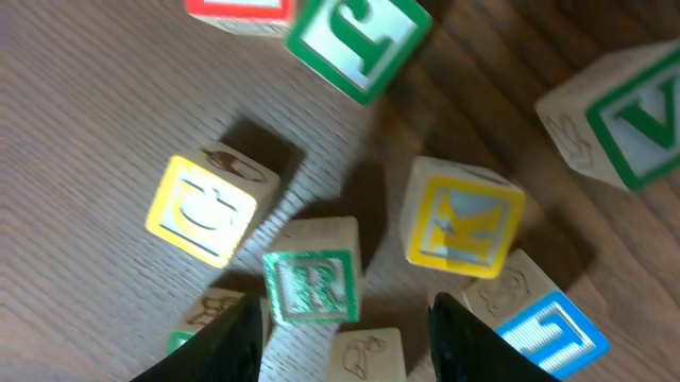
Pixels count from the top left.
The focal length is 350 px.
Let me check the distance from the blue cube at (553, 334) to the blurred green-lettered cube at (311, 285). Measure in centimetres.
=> 8
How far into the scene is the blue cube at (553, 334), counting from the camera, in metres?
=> 0.11
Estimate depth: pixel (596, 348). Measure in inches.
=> 4
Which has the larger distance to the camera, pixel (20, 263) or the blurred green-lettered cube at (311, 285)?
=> pixel (20, 263)
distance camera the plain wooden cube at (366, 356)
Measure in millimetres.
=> 138
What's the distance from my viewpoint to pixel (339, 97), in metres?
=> 0.13
